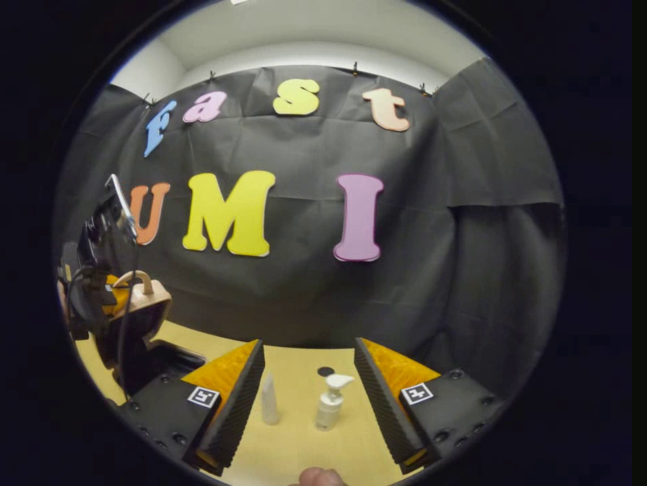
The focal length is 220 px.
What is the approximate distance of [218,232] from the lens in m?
0.716

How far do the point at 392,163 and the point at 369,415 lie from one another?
91.4cm

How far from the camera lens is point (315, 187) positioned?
731 mm

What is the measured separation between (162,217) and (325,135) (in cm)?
71.7

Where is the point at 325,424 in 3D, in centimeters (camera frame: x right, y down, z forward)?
(1.6, 45.2, 33.0)

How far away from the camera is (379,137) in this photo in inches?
29.88

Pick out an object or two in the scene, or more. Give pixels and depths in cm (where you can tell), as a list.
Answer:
- pump bottle [331,401]: 31.9 cm
- suitcase [143,317]
- tube [269,400]
- table [295,445]

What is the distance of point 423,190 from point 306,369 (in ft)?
2.798

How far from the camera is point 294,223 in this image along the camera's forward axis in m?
0.728

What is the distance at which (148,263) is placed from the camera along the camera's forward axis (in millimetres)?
688

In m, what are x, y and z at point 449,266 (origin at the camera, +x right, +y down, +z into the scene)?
(0.520, 0.093, 0.801)

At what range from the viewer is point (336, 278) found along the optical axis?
2.452 feet

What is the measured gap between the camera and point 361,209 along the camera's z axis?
0.739 meters

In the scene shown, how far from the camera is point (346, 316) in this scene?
763 millimetres

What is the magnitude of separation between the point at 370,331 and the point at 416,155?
31.45 inches
